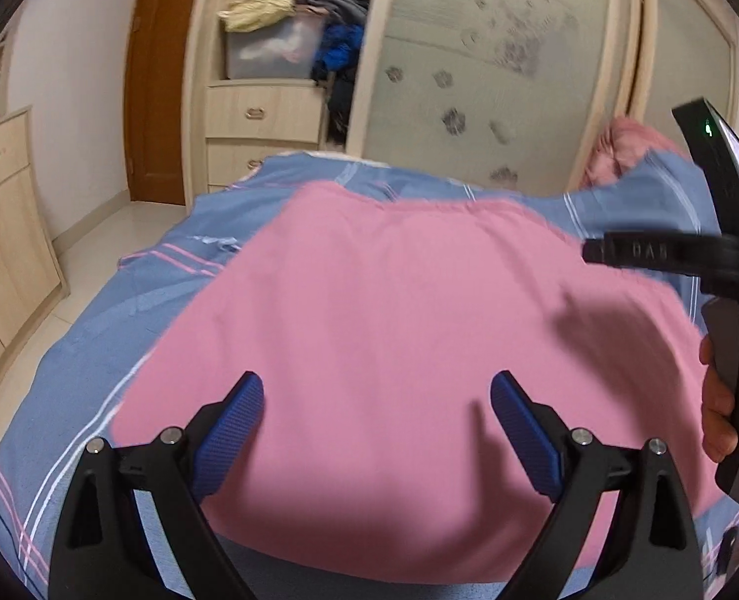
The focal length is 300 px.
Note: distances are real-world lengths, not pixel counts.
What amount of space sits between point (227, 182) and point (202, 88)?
0.384 metres

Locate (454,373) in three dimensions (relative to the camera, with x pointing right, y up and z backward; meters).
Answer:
(0.041, -0.036, -0.140)

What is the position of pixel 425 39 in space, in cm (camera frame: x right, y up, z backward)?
(15.6, 74.5, -61.9)

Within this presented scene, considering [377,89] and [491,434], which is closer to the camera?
[491,434]

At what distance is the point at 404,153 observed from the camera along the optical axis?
0.852m

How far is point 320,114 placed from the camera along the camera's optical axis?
0.829 metres

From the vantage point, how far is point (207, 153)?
0.906m

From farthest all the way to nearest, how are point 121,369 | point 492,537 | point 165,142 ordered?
1. point 165,142
2. point 121,369
3. point 492,537

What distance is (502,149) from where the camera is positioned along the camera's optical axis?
819mm

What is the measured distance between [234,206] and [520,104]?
87.5cm

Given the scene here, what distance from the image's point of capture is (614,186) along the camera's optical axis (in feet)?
1.912

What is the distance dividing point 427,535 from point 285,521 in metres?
0.052

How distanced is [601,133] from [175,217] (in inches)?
76.54

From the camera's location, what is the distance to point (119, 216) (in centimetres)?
127.4

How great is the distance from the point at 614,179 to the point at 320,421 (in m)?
0.972

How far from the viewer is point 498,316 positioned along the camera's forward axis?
17.1 centimetres

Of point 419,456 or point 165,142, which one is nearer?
point 419,456

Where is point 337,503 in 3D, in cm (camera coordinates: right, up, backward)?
(-1.2, -7.5, -9.4)

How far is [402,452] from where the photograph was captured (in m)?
0.110

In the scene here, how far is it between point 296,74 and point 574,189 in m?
1.031

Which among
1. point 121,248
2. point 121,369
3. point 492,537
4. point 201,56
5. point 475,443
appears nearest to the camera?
point 492,537

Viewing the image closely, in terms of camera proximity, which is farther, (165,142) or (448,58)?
(165,142)

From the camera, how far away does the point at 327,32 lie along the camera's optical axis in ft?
2.167
